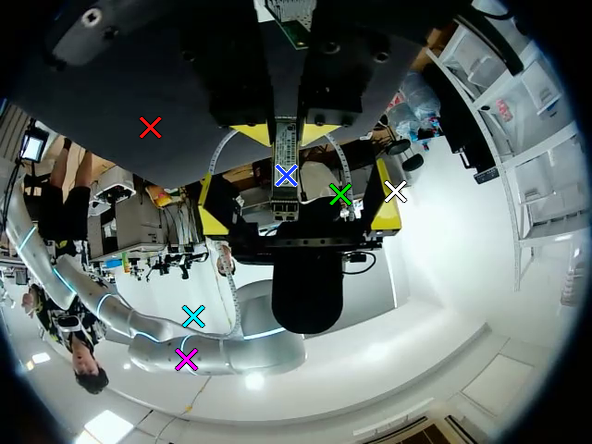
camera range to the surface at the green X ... 169 centimetres
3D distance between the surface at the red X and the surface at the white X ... 271 centimetres
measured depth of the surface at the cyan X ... 260 centimetres
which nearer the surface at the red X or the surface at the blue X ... the surface at the blue X
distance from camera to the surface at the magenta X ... 28 centimetres
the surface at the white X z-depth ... 234 centimetres
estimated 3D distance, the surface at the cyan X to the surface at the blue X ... 334 centimetres
